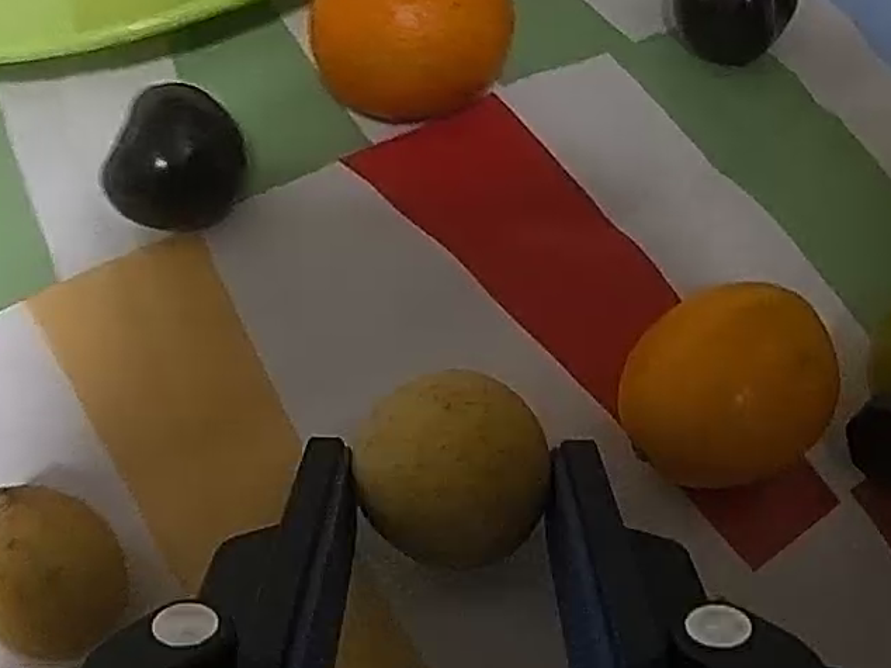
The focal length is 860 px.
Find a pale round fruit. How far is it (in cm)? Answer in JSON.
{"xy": [447, 456], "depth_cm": 11.0}
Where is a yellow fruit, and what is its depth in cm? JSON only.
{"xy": [728, 386], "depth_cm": 11.8}
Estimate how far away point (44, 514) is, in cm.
10.9
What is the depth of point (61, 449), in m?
0.135
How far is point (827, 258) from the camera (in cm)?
16.0
